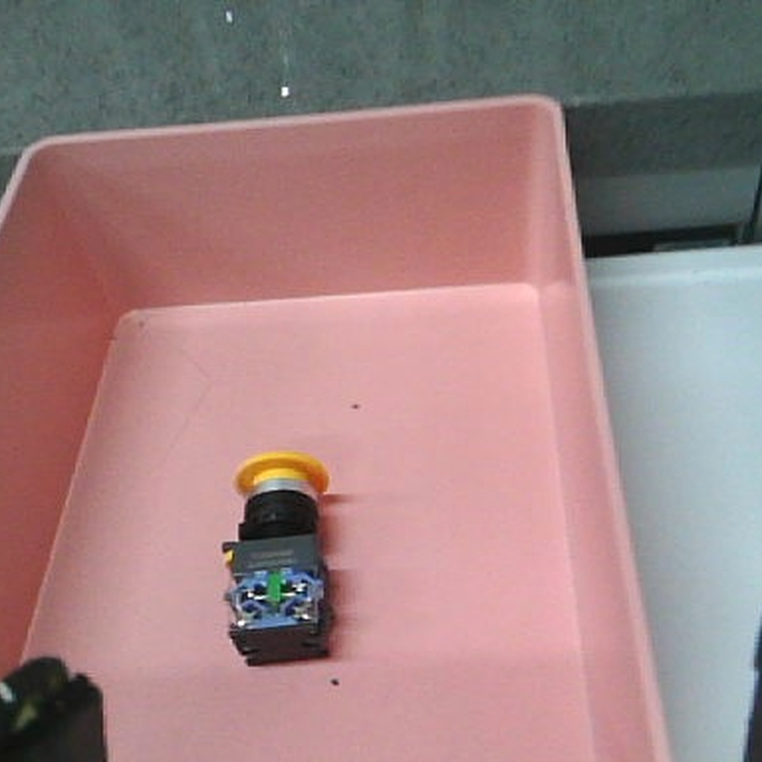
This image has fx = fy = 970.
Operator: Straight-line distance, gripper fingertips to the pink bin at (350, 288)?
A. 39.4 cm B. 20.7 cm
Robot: A. 39.4 cm
